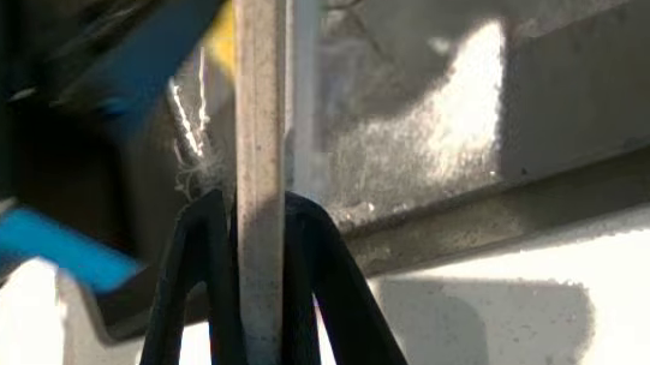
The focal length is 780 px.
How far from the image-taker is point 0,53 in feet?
0.768

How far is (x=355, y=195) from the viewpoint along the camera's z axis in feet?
2.440

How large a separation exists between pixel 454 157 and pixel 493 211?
3.06 inches

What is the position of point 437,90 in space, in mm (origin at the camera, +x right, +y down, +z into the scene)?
(92, -78, 701)

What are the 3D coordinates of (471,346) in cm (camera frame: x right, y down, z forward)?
(9.7, 11.2, 54.3)

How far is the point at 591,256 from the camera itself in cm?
50.1

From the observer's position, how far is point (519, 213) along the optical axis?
60.1 centimetres

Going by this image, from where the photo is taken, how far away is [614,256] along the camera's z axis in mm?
495

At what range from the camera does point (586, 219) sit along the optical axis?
0.528 meters

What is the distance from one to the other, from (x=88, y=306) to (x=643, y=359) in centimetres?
47.4

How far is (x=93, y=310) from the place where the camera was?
0.717 metres

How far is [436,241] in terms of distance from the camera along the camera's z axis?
24.43 inches

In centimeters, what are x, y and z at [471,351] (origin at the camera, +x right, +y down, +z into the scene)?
(9.7, 11.5, 54.4)

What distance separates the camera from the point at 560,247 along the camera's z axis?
20.09 inches
